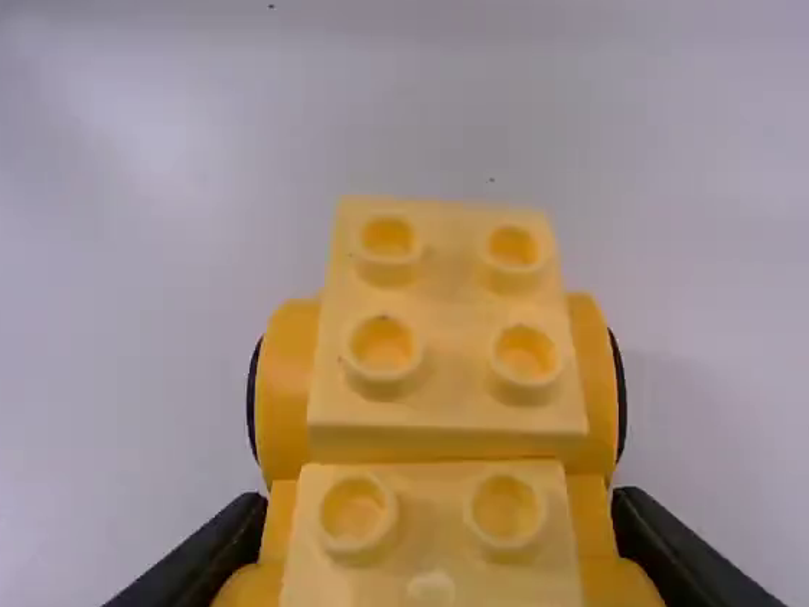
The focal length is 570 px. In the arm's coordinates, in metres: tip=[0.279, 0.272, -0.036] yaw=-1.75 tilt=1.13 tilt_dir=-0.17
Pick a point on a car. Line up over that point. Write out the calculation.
Car: at (449, 333)
Where the gripper would land: (445, 523)
Gap right in the image ≈ 0.001 m
Gap up in the image ≈ 0.012 m
Image right, in the arm's axes = (cos(yaw), sin(yaw)) = (cos(-1.75), sin(-1.75)) = (-0.178, -0.984)
Image up, in the arm's axes = (-sin(yaw), cos(yaw)) = (0.984, -0.178)
Move = gap right × image right + gap up × image up = 0.001 × (-0.178, -0.984) + 0.012 × (0.984, -0.178) = (0.012, -0.003) m
Target = tip + move = (0.279, 0.272) + (0.012, -0.003) = (0.291, 0.269) m
Length of the move = √(0.012² + (-0.003)²) = 0.012 m
Already lined up (within 0.02 m)? 0.012 < 0.02, so yes
